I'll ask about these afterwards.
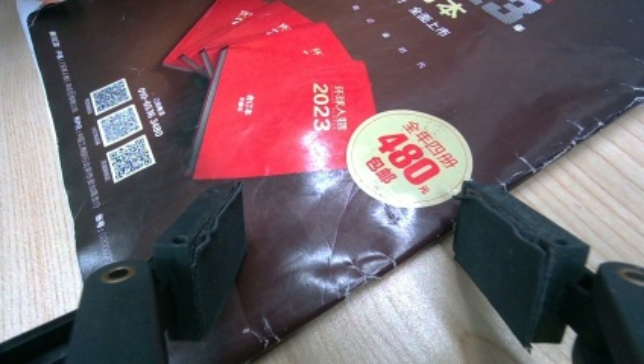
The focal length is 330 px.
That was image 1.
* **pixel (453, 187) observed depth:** 10.8 cm
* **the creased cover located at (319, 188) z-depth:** 11.2 cm
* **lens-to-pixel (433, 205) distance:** 10.5 cm
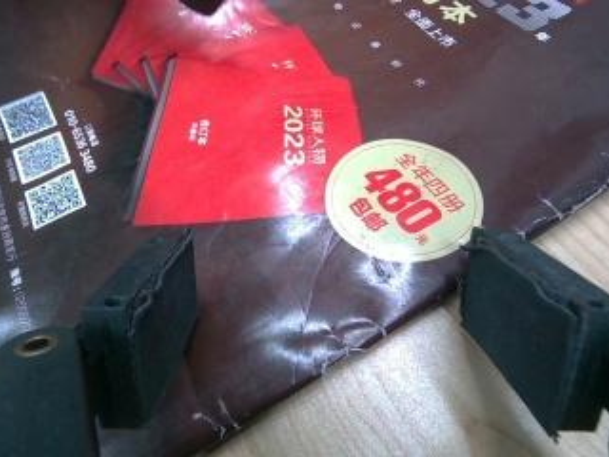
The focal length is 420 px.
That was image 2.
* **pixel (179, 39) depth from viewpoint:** 15.6 cm
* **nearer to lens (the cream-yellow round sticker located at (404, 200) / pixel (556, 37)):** the cream-yellow round sticker located at (404, 200)
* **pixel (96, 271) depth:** 10.1 cm
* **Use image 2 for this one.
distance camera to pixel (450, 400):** 9.4 cm
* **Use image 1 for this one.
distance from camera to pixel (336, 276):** 9.8 cm
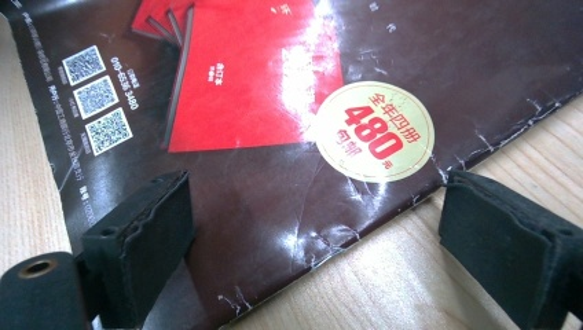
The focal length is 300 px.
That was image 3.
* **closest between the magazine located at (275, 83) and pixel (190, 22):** the magazine located at (275, 83)
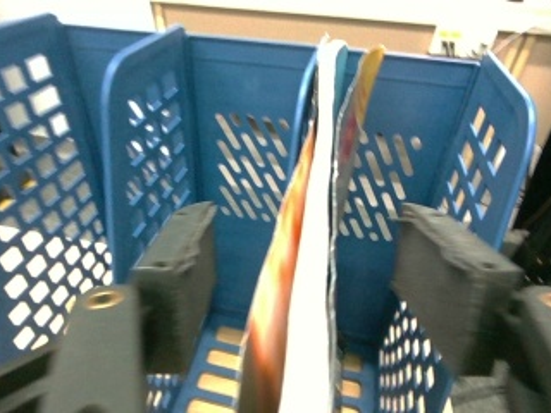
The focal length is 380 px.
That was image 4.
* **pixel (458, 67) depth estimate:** 19.7 cm
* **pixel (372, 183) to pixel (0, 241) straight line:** 22.7 cm
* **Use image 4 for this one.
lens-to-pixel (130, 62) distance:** 16.6 cm
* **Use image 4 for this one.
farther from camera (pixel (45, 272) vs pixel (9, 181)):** pixel (45, 272)
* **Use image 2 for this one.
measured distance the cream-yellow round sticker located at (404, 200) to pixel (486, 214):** 2.2 cm
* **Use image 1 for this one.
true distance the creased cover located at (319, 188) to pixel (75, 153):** 10.2 cm
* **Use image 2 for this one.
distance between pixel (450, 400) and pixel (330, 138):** 8.0 cm
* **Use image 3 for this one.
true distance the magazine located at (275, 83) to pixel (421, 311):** 9.0 cm
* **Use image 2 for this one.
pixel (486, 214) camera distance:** 11.2 cm
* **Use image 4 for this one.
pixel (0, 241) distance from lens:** 21.0 cm
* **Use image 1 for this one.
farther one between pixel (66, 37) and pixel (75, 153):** pixel (66, 37)
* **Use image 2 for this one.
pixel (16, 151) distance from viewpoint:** 13.6 cm
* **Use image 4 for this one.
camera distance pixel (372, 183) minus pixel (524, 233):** -97.8 cm
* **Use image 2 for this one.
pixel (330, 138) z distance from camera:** 12.9 cm
